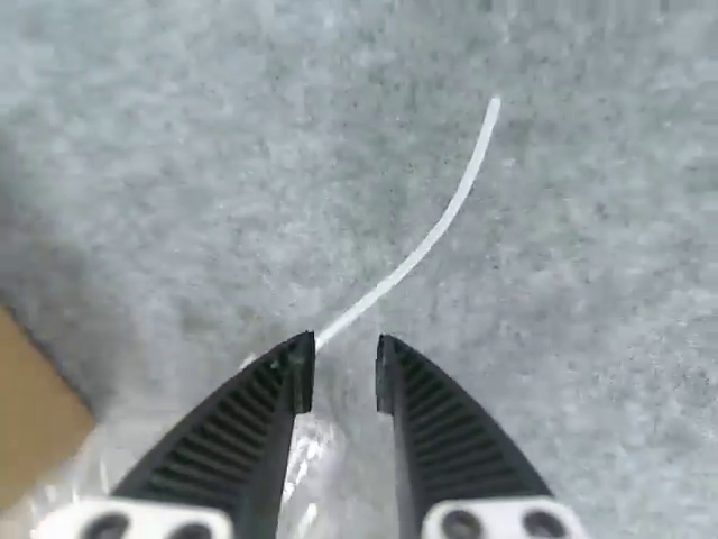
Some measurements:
Prompt: What's the z-distance of the spot at (x=509, y=58) from the camera?
Response: About 149 millimetres.

Prompt: From this vantage point, how far off is the spot at (x=145, y=67)?
Response: About 151 millimetres.

Prompt: Need depth of the spot at (x=390, y=85) from the camera.
Response: About 151 millimetres.

Prompt: Estimate depth: the spot at (x=353, y=308).
Response: About 164 millimetres.

Prompt: please estimate depth for the spot at (x=692, y=100)
Response: About 151 millimetres.

Prompt: The spot at (x=509, y=58) to the spot at (x=43, y=472), how far?
Response: About 190 millimetres.

Prompt: Checking: how far is the spot at (x=43, y=472) from my camera right now?
Response: About 157 millimetres.

Prompt: Camera distance of the spot at (x=158, y=58)?
Response: About 151 millimetres.

